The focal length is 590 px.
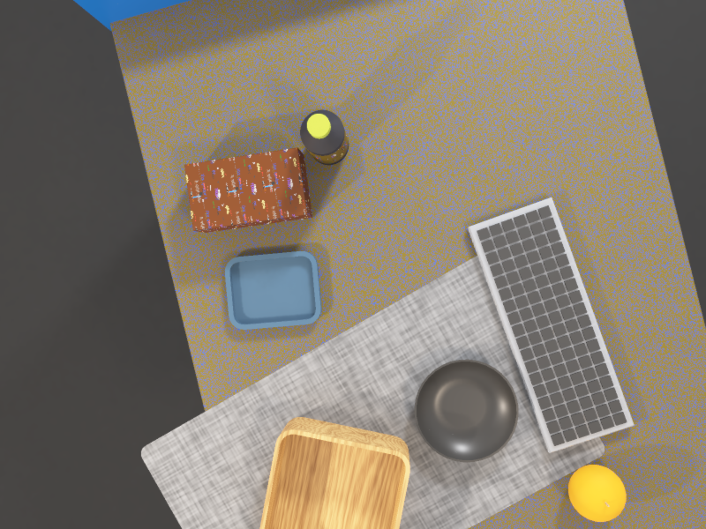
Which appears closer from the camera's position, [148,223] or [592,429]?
[592,429]

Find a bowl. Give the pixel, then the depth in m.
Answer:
(466, 411), 0.889 m

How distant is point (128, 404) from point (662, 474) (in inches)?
57.46

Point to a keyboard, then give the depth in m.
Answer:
[550, 325], 0.870 m

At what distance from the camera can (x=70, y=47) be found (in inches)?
70.13

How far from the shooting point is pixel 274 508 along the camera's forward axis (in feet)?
2.984

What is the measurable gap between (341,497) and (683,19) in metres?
1.616

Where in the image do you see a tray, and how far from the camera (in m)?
(273, 290), 0.908 m

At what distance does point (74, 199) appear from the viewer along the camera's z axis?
5.854ft

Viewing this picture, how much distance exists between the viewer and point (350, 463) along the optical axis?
2.958 feet

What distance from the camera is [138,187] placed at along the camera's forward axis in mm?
1772

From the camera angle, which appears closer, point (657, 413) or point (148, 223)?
point (657, 413)

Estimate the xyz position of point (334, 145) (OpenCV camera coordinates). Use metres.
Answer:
(-0.025, -0.162, 0.803)

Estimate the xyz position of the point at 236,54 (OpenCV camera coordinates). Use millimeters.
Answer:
(-181, -326, 911)

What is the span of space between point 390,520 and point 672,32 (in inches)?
61.34

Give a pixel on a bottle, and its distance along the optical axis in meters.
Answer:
[325,137], 0.784 meters

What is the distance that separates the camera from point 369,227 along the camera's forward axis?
90.1 cm

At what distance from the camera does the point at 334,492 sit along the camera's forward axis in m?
0.904

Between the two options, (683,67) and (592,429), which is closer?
(592,429)

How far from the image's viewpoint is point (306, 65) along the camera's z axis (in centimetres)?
90.5

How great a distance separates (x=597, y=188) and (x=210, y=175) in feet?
1.878
